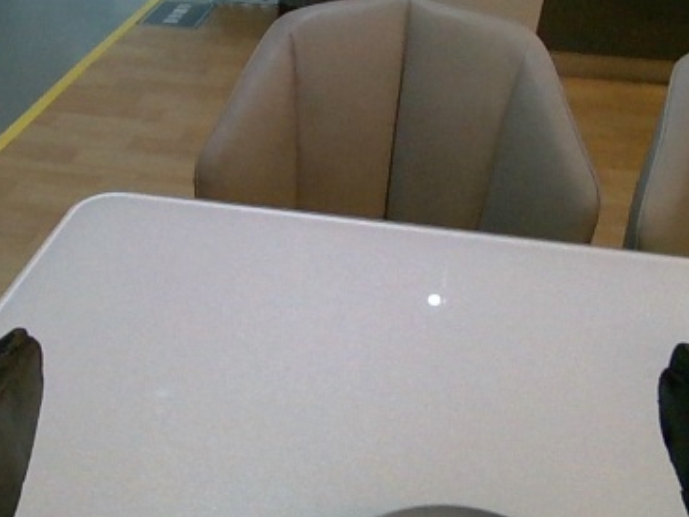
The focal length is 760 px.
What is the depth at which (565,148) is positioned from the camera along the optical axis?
33.35 inches

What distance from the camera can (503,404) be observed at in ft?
1.969

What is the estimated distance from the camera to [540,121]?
0.856 meters

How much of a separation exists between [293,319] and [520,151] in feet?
1.178

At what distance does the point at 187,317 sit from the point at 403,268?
0.222 m

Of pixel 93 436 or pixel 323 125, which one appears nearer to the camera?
pixel 93 436

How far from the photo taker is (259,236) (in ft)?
2.602

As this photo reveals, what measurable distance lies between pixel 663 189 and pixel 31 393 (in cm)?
85.9

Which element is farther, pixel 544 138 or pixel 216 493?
pixel 544 138

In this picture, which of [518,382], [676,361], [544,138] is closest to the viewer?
[676,361]

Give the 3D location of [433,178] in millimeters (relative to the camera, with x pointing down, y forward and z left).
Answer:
(-97, 913, -105)

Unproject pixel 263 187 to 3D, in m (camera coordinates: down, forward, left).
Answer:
(-0.085, 0.895, 0.098)

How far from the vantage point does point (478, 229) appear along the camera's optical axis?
0.920 metres

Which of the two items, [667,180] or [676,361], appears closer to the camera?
[676,361]

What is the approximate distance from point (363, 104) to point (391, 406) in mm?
429

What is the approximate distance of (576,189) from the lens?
84.2 cm

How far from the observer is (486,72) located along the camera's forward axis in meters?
0.874

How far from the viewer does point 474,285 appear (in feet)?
2.427

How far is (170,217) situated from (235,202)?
79mm

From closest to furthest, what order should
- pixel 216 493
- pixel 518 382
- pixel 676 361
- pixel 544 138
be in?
pixel 676 361, pixel 216 493, pixel 518 382, pixel 544 138

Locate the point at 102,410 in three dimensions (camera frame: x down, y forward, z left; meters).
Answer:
(0.115, 0.565, 0.183)

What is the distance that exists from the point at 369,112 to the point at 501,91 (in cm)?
15.4

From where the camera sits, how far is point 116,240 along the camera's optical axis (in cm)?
76.2
